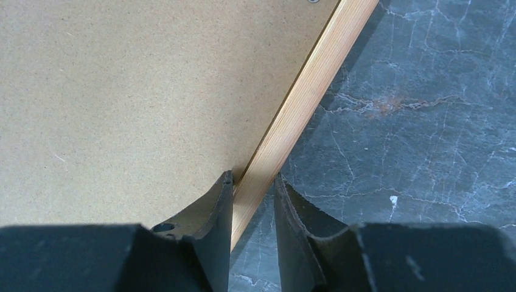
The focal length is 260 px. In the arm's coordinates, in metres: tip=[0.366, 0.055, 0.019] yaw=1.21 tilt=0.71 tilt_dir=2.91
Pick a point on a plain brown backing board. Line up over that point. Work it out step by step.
Plain brown backing board: pixel (145, 83)
Spot straight below the gripper: (254, 176)
Gap right in the picture ≈ -0.066 m
Gap up in the picture ≈ 0.053 m
Picture right, in the arm's axes = (cos(yaw), sin(yaw)) = (cos(1.21), sin(1.21)) = (0.353, 0.936)
Picture up, in the arm's axes = (-sin(yaw), cos(yaw)) = (-0.936, 0.353)
Move = gap right * picture right + gap up * picture up = -0.066 * (0.353, 0.936) + 0.053 * (-0.936, 0.353) = (-0.073, -0.043) m
Target = tip + move = (0.366, 0.055) + (-0.073, -0.043) = (0.293, 0.012) m
Distance to move = sqrt((-0.073)^2 + (-0.043)^2) = 0.085 m
Lined up to begin with (within 0.02 m)? 0.085 >= 0.02, so no
